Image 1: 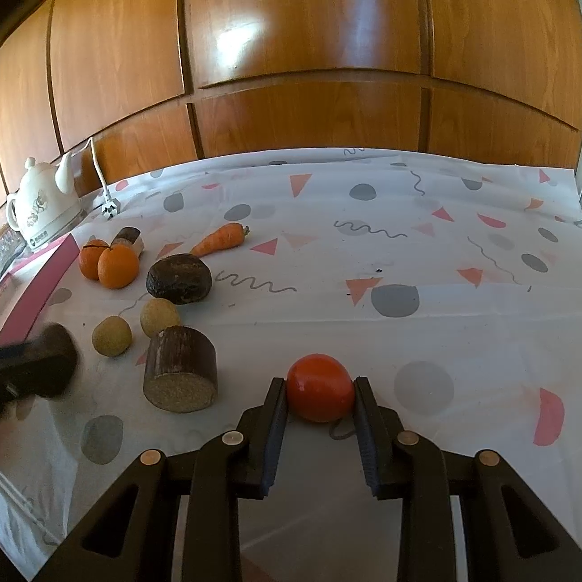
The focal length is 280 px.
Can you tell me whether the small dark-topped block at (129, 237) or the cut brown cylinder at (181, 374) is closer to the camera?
the cut brown cylinder
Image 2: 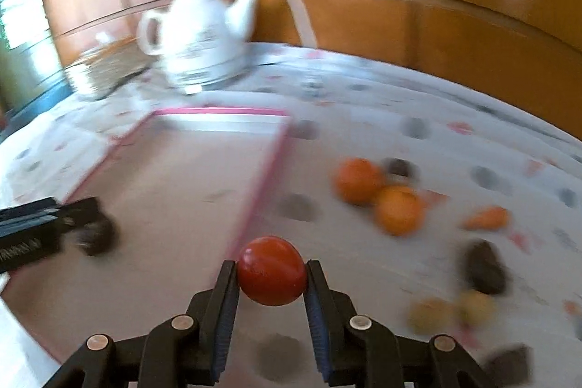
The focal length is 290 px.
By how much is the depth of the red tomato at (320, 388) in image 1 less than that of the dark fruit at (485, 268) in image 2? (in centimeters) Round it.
5 cm
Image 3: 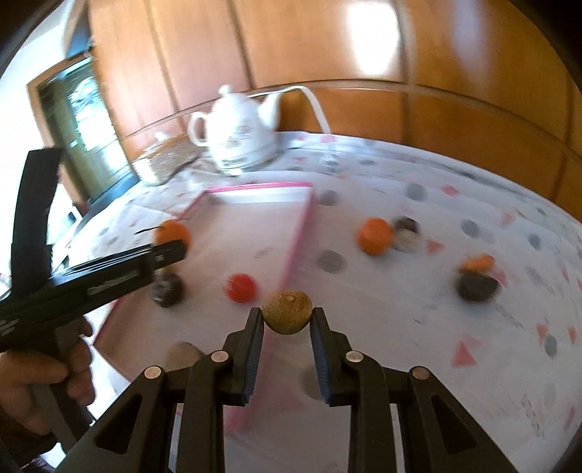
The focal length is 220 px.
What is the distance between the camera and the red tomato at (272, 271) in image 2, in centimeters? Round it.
about 10 cm
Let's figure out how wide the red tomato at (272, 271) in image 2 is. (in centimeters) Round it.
about 3 cm
